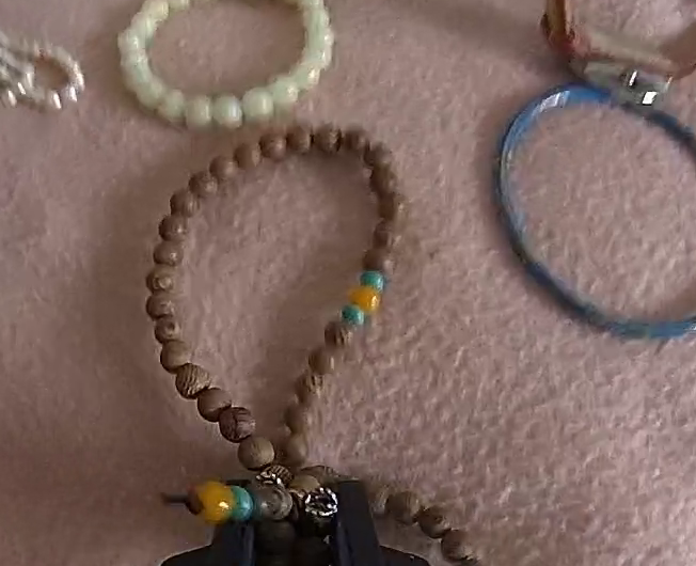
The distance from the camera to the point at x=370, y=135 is 15.8 centimetres.
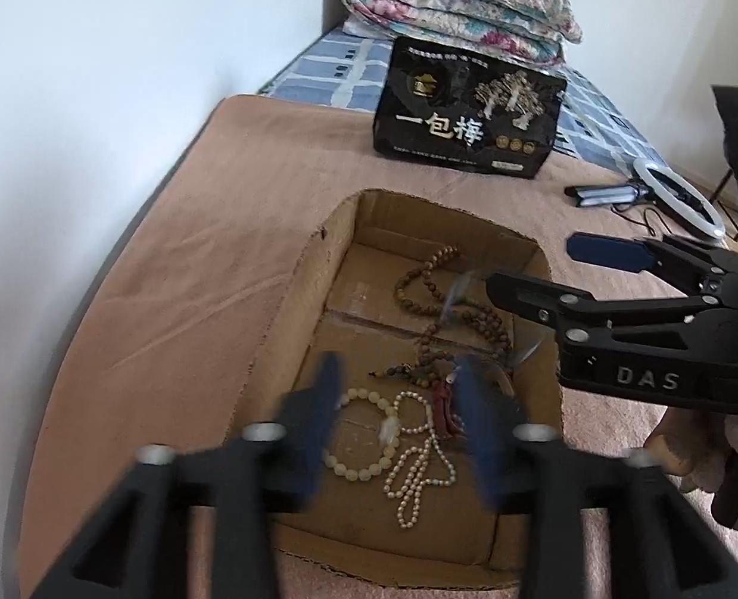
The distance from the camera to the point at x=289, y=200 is 36.2 centimetres.
